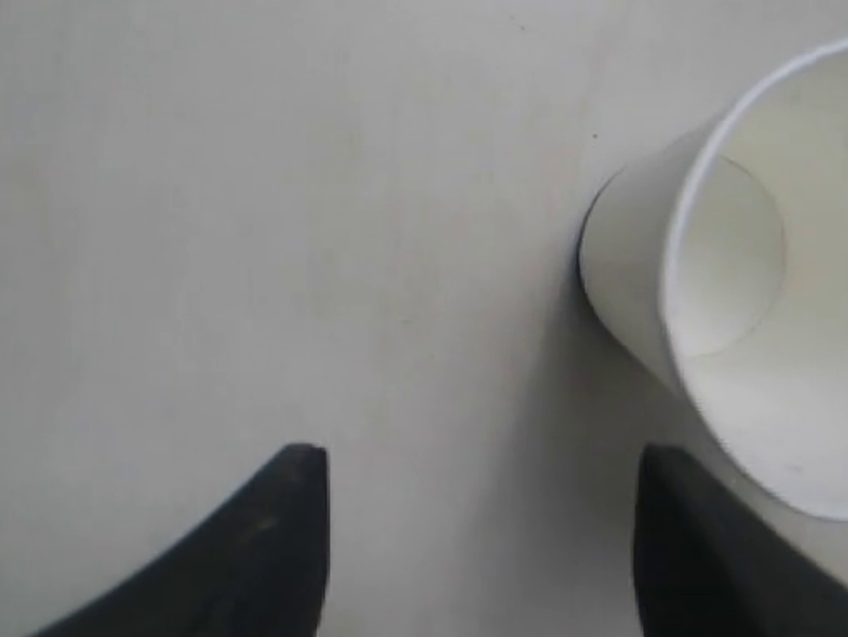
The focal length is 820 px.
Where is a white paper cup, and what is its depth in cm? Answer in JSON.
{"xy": [813, 267], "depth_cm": 20.2}
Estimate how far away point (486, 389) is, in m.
0.207
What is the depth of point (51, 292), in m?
0.191
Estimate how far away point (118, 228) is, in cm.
19.3
